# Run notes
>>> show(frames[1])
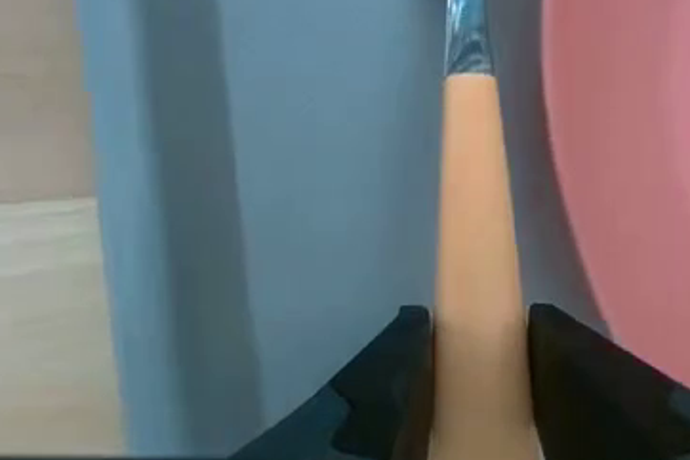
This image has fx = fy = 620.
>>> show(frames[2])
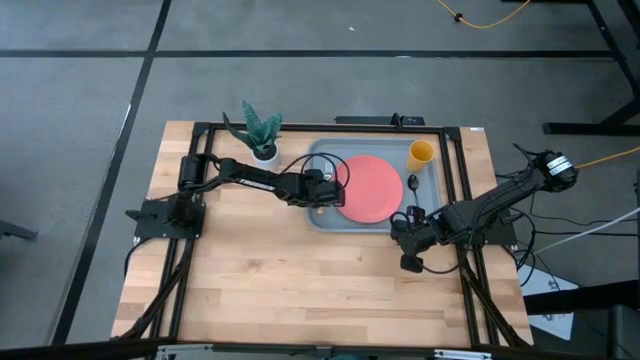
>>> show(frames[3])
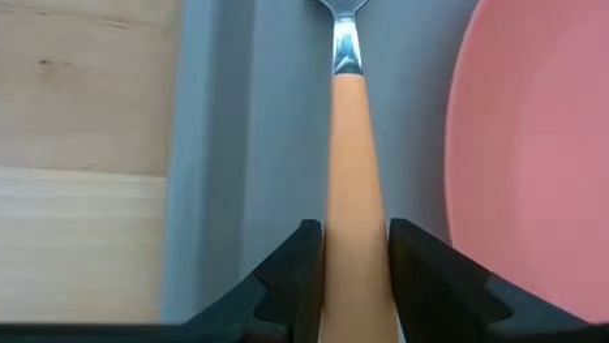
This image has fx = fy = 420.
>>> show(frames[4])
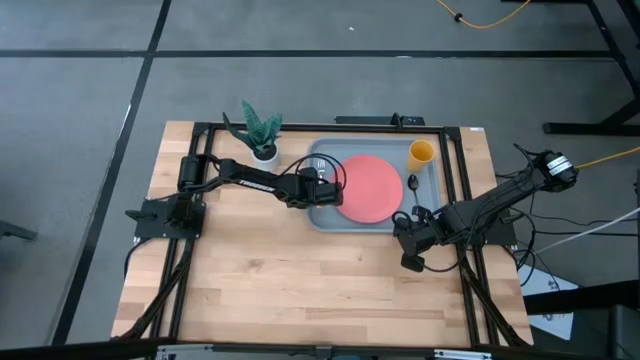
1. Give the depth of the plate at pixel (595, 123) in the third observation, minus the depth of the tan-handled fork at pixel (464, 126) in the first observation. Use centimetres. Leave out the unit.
6.7
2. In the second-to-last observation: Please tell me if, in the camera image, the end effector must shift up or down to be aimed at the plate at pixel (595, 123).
up
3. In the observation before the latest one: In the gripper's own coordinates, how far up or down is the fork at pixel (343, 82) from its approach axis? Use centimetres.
3.6 up
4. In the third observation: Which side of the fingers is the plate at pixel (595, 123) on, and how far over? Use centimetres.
11.1 right
